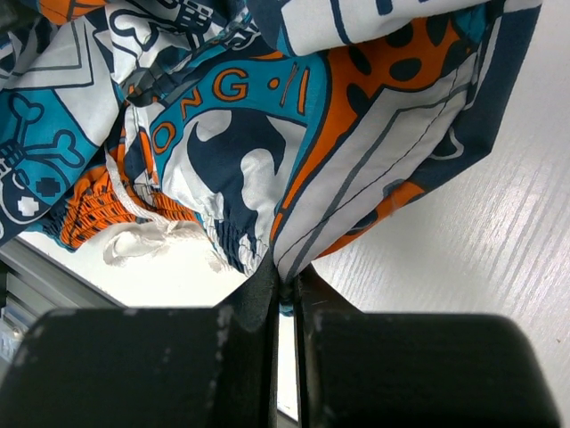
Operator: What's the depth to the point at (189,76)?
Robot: 0.189m
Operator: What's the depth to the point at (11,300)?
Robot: 0.380m
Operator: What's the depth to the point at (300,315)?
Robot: 0.079m
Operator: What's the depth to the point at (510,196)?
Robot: 0.177m
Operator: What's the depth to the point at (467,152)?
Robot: 0.153m
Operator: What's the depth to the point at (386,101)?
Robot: 0.140m
